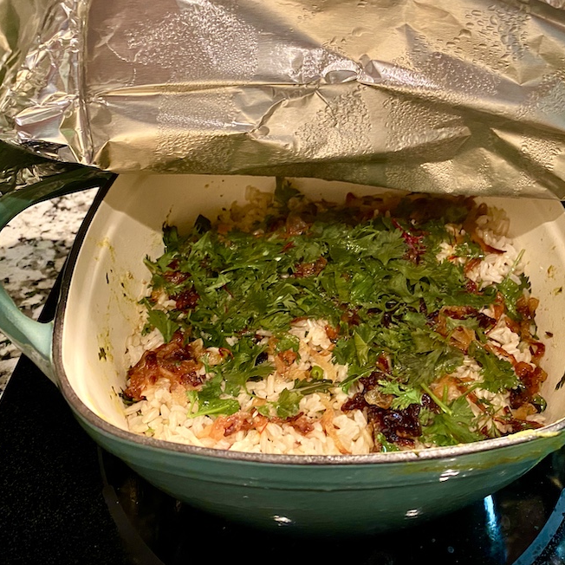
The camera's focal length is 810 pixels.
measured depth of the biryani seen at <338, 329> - 45 cm.
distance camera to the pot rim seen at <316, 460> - 31 cm.
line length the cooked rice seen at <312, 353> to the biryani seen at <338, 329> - 2 cm.
